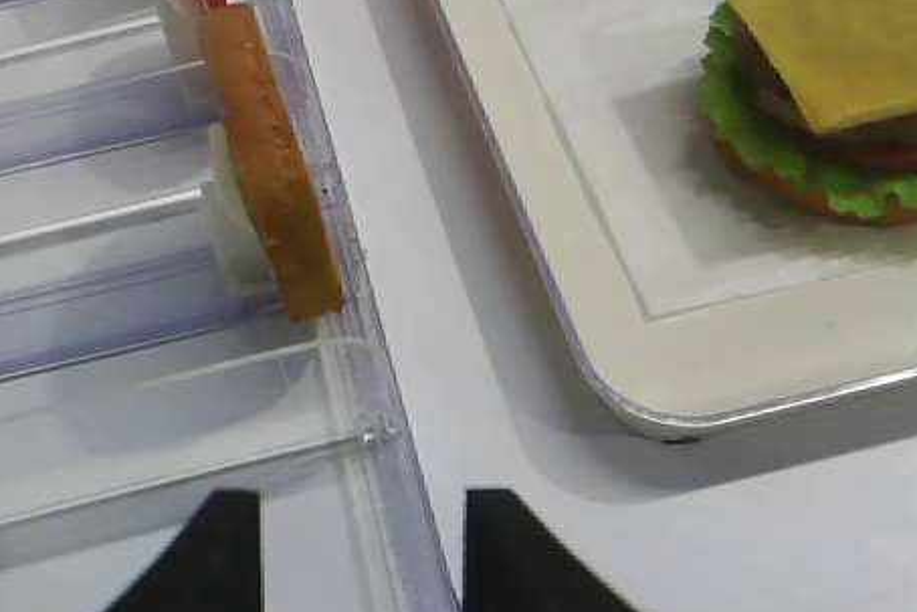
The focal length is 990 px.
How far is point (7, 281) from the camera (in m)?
0.37
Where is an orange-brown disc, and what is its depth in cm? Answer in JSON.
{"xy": [275, 176], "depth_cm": 26.5}
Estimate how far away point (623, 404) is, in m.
0.29
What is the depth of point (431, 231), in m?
0.36
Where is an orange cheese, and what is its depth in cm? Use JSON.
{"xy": [869, 19], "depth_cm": 31.9}
